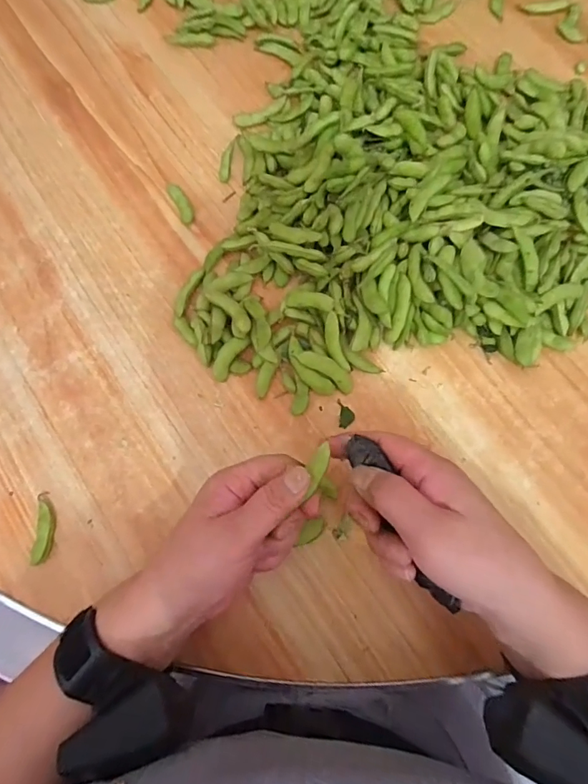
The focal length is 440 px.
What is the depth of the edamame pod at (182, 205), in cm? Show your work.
Opposite edges: (170, 183), (191, 225)
Actual size ≈ 4.4 cm
Size in pixels = √((191 − 170)² + (225 − 183)²) = 47 px
Depth = focal length × actual size ÷ size in pixels = 440 × 4.4 ÷ 47 = 41.2 cm
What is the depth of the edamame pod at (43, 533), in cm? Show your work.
Opposite edges: (47, 493), (37, 565)
Actual size ≈ 5.6 cm
Size in pixels = √((47 − 37)² + (565 − 493)²) = 73 px
Depth = focal length × actual size ÷ size in pixels = 440 × 5.6 ÷ 73 = 33.8 cm
